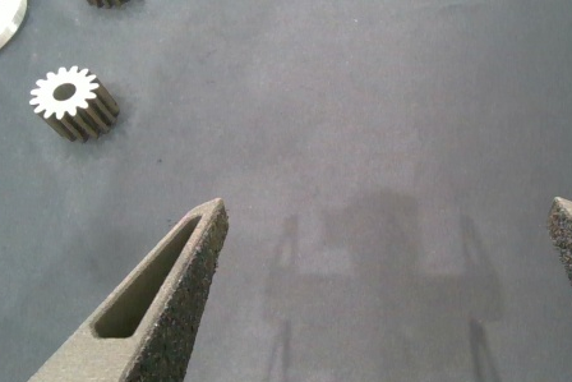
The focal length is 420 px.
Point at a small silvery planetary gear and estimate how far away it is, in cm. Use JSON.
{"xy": [72, 101], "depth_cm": 25.8}
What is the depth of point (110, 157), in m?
0.27
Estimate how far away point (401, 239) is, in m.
0.25
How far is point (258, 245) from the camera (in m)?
0.24
